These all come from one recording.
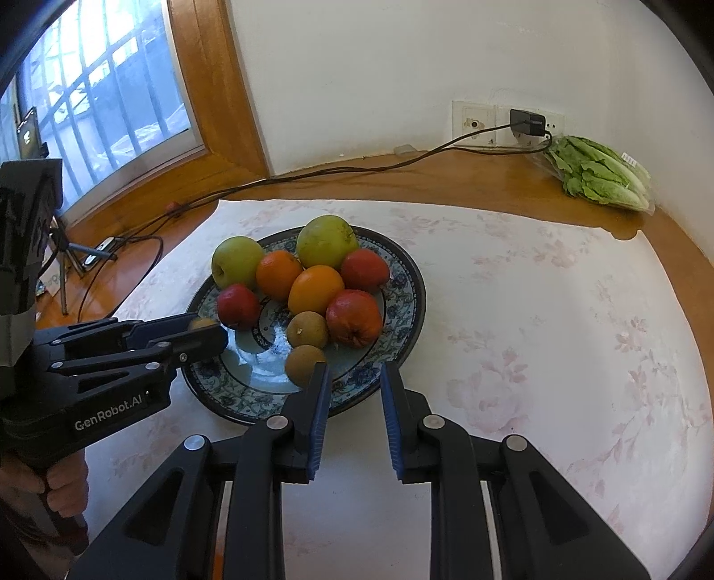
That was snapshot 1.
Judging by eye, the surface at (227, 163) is three hundred ninety-one millimetres from the camera.
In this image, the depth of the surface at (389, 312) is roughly one hundred seventy-five millimetres.
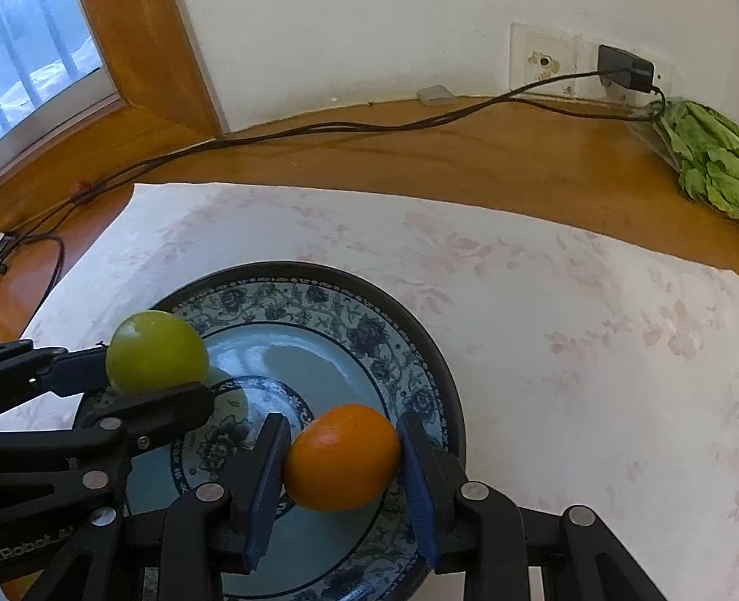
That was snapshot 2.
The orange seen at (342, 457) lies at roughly ninety-six millimetres from the camera.
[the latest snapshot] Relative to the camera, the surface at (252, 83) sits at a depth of three hundred twenty-four millimetres.
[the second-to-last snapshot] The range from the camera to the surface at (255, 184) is four hundred nineteen millimetres.
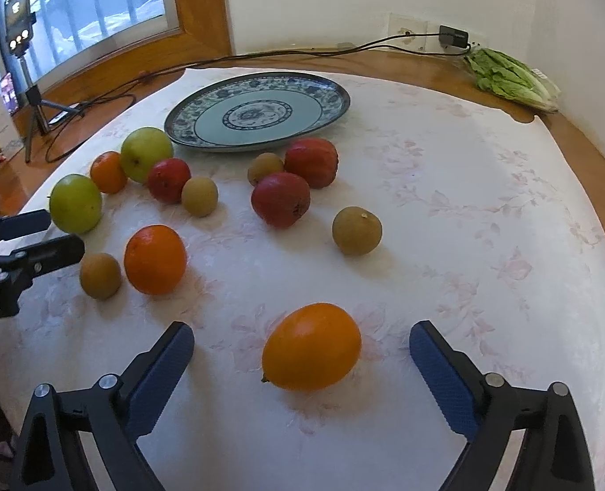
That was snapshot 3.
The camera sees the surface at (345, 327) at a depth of ninety-four millimetres.
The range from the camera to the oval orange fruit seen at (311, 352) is eighty-seven millimetres.
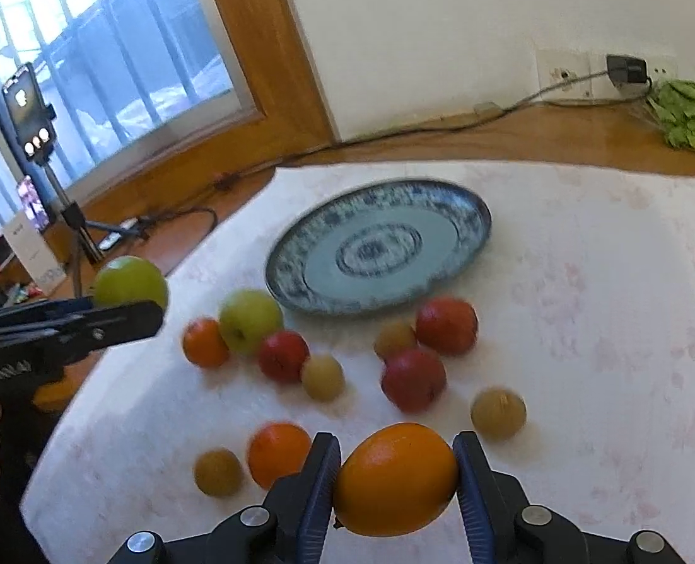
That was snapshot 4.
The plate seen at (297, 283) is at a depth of two hundred ninety-five millimetres.
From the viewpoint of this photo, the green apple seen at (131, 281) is one hundred eighty-five millimetres away.
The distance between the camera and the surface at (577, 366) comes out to one hundred seventy-three millimetres.
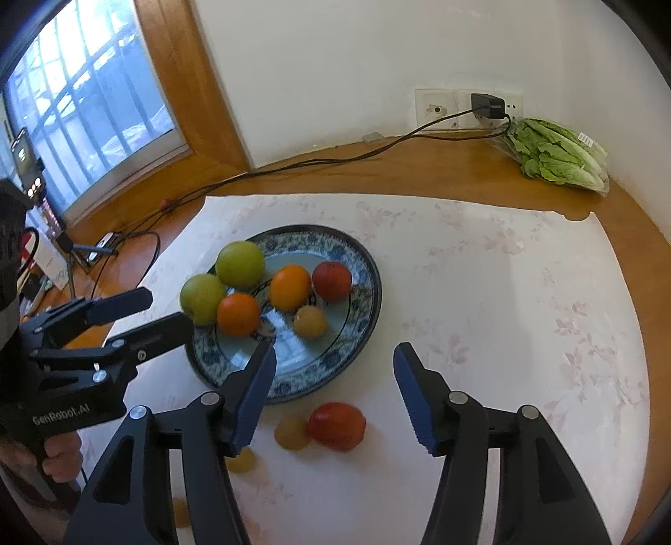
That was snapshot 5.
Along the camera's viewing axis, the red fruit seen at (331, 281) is one hundred ninety-one millimetres out.
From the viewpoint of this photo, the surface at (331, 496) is one hundred nineteen millimetres away.
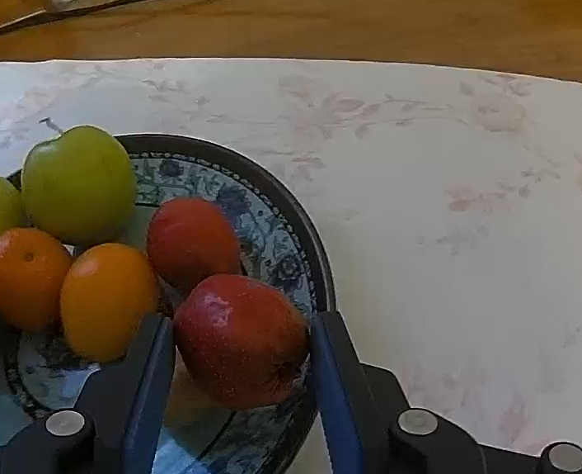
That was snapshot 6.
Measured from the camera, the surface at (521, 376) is one hundred forty-four millimetres away.
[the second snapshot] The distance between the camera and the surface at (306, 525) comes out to one hundred twelve millimetres.
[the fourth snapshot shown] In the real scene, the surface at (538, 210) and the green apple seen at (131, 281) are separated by two hundred ninety-three millimetres, point to point.
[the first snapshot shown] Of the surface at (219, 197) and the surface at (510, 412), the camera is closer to the surface at (510, 412).
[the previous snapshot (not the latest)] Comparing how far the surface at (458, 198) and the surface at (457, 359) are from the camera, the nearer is the surface at (457, 359).
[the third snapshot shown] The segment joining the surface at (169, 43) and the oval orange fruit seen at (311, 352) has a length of six hundred four millimetres.
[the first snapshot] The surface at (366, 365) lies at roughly one hundred forty-nine millimetres from the camera.
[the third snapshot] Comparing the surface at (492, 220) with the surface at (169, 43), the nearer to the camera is the surface at (492, 220).
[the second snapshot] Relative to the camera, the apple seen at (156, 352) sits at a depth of one hundred twenty-four millimetres.
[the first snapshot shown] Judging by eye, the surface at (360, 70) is three hundred twenty-three millimetres from the camera.
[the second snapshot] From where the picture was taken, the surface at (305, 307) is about one hundred sixty-nine millimetres away.
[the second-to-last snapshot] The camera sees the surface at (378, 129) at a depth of four hundred twenty millimetres.
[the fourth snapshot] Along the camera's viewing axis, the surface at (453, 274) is two hundred thirty-one millimetres out.
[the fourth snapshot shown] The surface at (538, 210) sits two hundred eighty-eight millimetres from the camera.
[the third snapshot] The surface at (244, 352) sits one hundred fourteen millimetres from the camera.
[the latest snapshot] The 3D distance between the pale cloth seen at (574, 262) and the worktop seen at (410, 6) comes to two hundred six millimetres.
